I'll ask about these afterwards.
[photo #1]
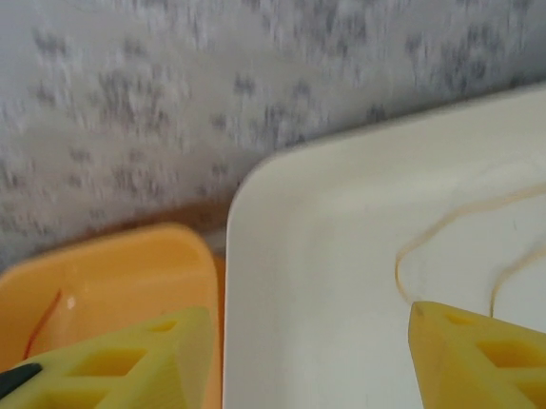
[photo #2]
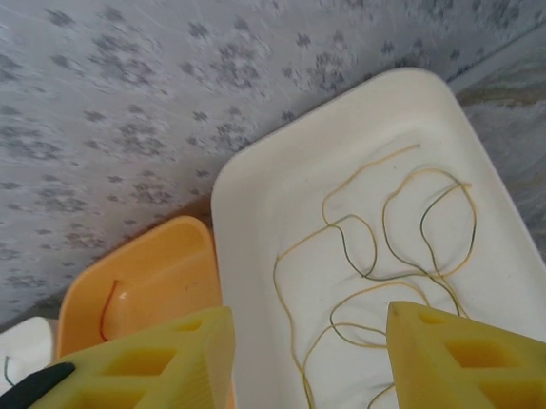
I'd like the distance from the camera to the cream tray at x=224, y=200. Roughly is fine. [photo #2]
It's roughly 15 in from the lens.

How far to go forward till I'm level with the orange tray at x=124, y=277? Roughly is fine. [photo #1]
That'd be 8 in.

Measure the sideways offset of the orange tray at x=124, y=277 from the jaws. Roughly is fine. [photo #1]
6 in to the left or so.

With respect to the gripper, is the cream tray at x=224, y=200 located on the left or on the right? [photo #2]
Left, as far as I can tell.

